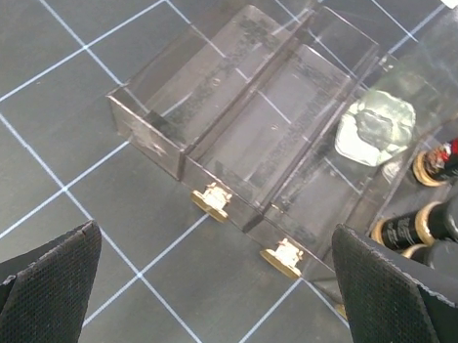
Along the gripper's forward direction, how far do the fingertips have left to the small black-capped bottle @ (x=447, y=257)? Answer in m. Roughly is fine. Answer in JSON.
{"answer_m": 0.05}
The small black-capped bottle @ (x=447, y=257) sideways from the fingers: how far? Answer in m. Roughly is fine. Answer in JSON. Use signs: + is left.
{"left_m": -0.16}
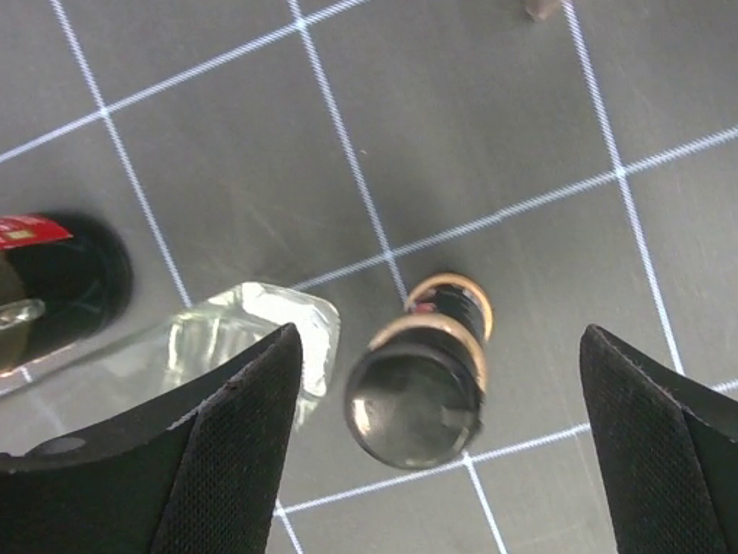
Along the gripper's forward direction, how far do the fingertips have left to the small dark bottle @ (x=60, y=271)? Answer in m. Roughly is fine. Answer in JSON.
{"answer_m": 0.07}
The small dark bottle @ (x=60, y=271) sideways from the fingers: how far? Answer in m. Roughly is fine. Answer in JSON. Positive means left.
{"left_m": 0.16}
